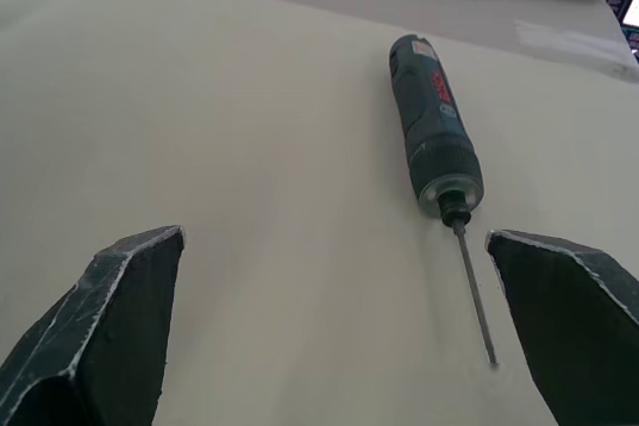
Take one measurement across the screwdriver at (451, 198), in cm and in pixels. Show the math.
Real size ≈ 3.4 cm
Edge pixels: (421, 206), (483, 191)
Size in pixels = sqrt((483 - 421)^2 + (206 - 191)^2) = 64 px
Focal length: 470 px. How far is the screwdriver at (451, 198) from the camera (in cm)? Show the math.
Depth = focal length * real size / size in pixels = 470 * 3.4 / 64 = 25.0 cm
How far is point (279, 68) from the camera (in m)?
0.358
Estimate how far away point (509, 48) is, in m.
0.441
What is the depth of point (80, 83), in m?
0.313
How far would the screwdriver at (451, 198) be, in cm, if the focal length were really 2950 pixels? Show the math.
Depth = focal length * real size / size in pixels = 2950 * 3.4 / 64 = 156.7 cm
